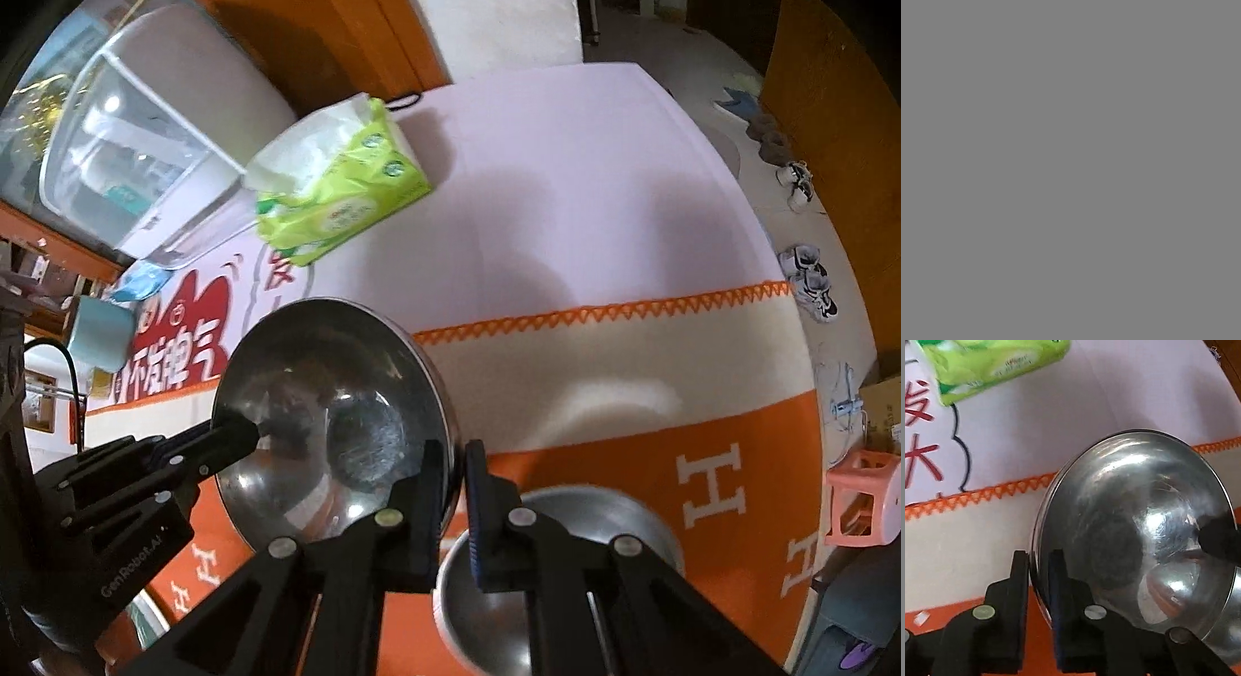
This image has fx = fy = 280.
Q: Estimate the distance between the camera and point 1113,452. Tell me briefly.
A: That's 14.8 centimeters.
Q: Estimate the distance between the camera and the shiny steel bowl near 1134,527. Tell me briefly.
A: That's 16.9 centimeters.
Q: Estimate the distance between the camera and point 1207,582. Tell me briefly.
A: That's 15.8 centimeters.
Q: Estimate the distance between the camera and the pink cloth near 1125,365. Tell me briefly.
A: That's 27.9 centimeters.
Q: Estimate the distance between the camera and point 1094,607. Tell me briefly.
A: That's 8.5 centimeters.
